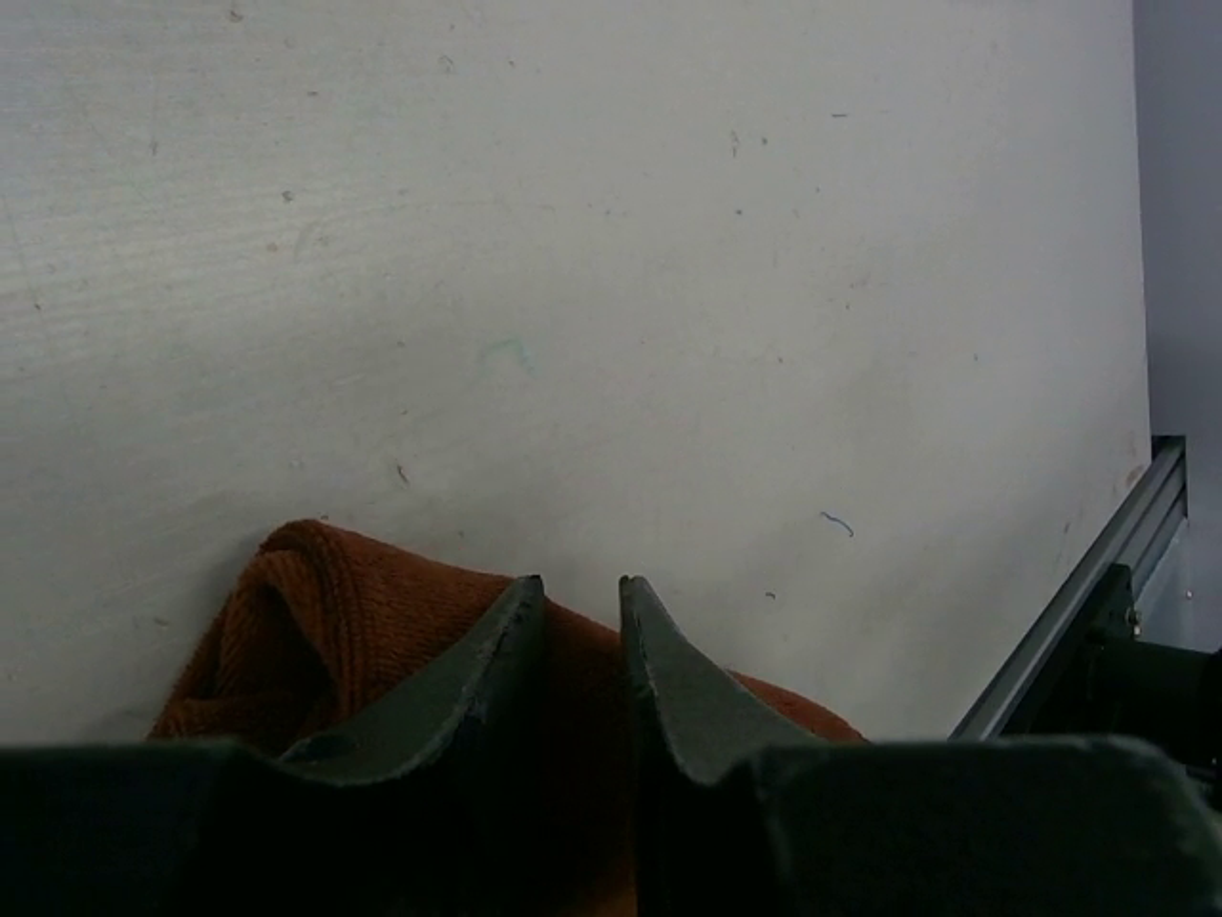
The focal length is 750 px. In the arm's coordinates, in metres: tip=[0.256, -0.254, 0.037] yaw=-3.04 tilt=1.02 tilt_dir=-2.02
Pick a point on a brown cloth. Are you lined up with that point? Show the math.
Brown cloth: pixel (333, 616)
Where the gripper would land, going straight down: (499, 567)
Offset right in the picture ≈ -0.047 m
Offset up in the picture ≈ 0.001 m
Picture right, in the arm's axes = (cos(yaw), sin(yaw)) = (cos(-3.04), sin(-3.04)) = (-0.995, -0.101)
Picture up, in the arm's axes = (-sin(yaw), cos(yaw)) = (0.101, -0.995)
Move = offset right × picture right + offset up × picture up = -0.047 × (-0.995, -0.101) + 0.001 × (0.101, -0.995) = (0.047, 0.004) m
New position = tip + move = (0.256, -0.254) + (0.047, 0.004) = (0.303, -0.250) m
Length of the move = √(0.047² + 0.004²) = 0.047 m
Lined up (within 0.02 m)? 0.047 ≥ 0.02, so no
